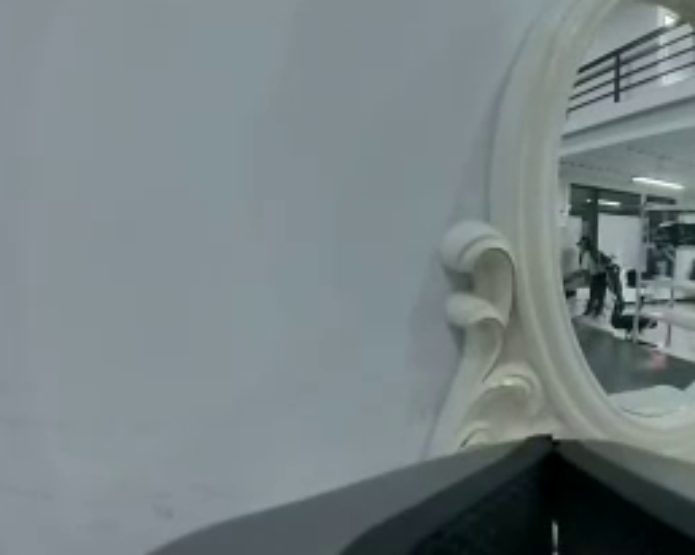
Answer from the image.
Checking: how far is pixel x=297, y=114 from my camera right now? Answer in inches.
14.0 in
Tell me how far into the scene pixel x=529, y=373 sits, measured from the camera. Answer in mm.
354 mm
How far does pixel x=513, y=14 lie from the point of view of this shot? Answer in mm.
346 mm
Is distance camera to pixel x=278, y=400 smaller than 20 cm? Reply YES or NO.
NO
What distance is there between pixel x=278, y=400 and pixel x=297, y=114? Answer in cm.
24.8 cm
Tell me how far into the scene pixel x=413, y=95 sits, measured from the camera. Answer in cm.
35.8 cm
